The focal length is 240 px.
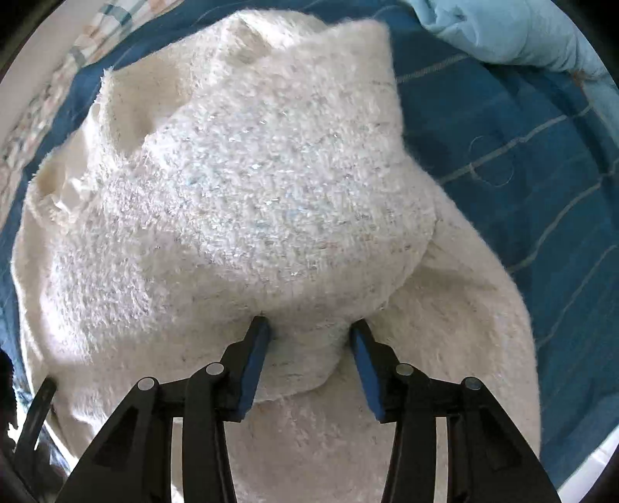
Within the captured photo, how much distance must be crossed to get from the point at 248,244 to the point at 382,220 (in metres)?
0.06

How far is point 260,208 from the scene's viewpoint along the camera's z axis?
9.4cm

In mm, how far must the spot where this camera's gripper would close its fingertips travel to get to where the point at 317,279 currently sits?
42

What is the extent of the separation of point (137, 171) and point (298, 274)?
0.315 feet

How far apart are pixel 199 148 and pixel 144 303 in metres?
0.08

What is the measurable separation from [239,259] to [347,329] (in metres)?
0.06

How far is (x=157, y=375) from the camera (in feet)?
0.32

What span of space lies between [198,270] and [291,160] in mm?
62

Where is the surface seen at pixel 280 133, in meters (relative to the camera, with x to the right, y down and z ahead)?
(-0.011, -0.054, 0.087)

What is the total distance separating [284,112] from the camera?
0.09m

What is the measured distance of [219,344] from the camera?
10.2 centimetres

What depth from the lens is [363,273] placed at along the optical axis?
100 millimetres

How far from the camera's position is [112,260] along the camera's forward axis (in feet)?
0.30

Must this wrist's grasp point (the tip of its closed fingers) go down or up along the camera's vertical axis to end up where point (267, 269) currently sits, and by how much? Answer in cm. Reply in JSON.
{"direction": "up", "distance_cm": 3.5}

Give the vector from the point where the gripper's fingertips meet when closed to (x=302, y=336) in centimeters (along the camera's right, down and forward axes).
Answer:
(-0.3, -0.4, -2.6)

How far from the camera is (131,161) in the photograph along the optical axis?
88mm

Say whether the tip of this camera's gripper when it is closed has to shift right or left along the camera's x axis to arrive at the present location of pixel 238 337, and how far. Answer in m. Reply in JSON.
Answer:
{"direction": "left", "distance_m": 0.033}

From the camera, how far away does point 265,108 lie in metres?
0.09

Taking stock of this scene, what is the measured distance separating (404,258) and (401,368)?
5.1 cm

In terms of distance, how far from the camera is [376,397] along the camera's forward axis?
0.200 ft

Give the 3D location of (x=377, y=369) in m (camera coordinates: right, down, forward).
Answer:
(0.023, 0.035, 0.071)

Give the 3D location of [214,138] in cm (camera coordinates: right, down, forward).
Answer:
(-4.0, -5.4, 8.6)
